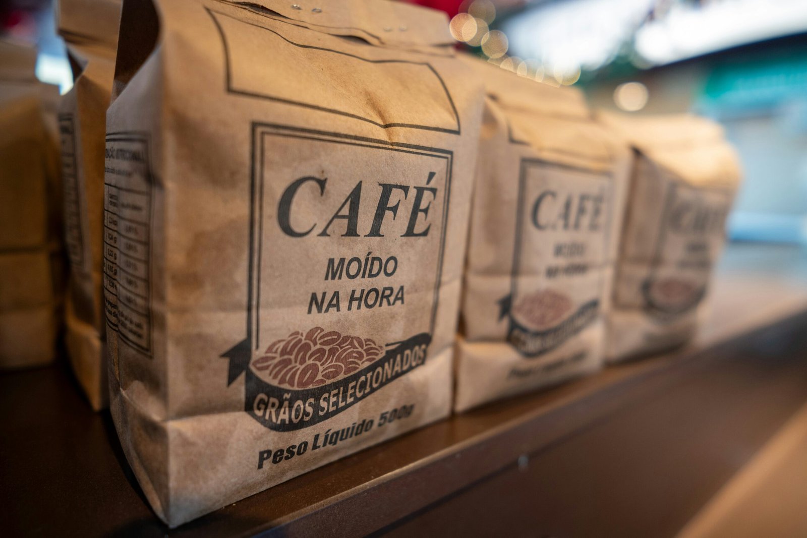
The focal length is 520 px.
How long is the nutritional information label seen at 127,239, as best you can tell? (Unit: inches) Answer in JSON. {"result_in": 3.2}
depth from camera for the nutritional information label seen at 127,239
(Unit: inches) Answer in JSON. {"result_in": 7.7}
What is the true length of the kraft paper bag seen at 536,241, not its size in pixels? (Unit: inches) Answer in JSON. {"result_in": 7.3}
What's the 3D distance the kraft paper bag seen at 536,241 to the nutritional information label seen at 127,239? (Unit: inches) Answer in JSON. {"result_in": 8.4}
